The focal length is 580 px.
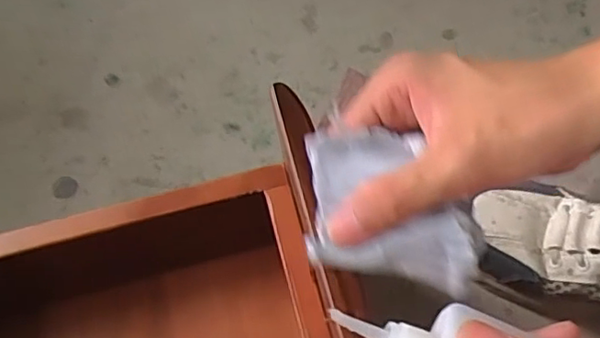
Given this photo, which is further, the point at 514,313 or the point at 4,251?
the point at 514,313

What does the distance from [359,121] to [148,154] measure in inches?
10.92

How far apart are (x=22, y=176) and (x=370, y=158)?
0.340 meters

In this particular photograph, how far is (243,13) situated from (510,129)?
393mm

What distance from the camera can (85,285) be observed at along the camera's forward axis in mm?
394

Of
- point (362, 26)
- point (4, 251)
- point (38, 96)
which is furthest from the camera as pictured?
point (362, 26)

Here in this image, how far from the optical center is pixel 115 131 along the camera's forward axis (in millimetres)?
498

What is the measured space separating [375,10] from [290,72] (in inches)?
4.59

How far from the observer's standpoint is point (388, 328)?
8.18 inches

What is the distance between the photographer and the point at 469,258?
237mm

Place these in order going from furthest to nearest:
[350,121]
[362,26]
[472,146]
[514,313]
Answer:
[362,26] → [514,313] → [350,121] → [472,146]

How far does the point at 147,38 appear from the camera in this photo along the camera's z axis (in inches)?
21.74

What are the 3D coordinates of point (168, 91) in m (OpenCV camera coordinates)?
(-0.120, -0.070, 0.523)

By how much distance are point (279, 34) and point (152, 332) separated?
31.0 cm

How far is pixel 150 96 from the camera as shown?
20.48 inches

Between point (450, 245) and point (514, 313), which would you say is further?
point (514, 313)

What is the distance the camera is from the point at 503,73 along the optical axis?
0.242 meters

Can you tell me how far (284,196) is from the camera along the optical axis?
318mm

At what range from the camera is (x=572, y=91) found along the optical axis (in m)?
0.228

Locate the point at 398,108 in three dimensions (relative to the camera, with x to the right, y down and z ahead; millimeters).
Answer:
(44, -27, 257)

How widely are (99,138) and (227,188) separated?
0.221 metres

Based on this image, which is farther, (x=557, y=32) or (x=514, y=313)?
(x=557, y=32)

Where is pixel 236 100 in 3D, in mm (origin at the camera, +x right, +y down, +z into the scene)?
(-58, -62, 523)
